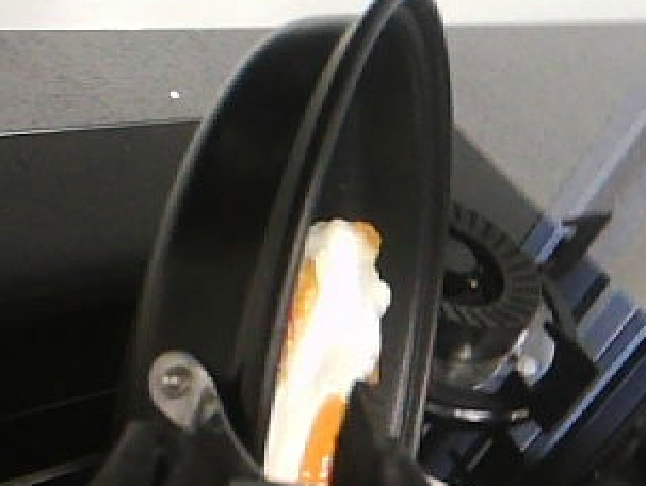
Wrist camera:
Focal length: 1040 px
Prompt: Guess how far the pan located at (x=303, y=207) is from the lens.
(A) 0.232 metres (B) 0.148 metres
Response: B

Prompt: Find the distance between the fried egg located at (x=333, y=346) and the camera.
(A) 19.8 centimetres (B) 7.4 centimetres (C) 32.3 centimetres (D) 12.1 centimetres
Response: A

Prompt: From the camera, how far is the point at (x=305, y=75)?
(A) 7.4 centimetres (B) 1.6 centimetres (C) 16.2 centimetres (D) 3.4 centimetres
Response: C

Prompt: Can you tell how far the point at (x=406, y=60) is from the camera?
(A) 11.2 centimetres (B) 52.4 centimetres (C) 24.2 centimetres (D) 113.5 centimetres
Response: C

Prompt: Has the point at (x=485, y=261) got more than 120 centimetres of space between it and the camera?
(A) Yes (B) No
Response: B

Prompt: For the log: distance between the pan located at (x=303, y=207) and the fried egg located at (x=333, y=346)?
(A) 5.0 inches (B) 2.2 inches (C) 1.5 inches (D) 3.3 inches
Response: B

